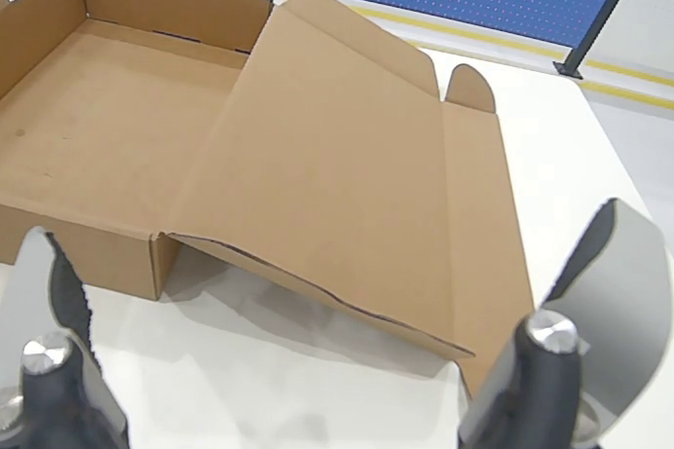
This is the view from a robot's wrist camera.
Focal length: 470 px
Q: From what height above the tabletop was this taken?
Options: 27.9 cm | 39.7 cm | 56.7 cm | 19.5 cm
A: 27.9 cm
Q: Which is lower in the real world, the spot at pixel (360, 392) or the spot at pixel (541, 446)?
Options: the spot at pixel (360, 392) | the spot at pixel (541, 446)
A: the spot at pixel (360, 392)
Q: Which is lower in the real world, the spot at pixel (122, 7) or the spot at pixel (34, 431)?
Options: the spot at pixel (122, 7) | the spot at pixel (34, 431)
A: the spot at pixel (122, 7)
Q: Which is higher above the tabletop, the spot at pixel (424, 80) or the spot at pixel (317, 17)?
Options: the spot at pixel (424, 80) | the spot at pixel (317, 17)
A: the spot at pixel (317, 17)
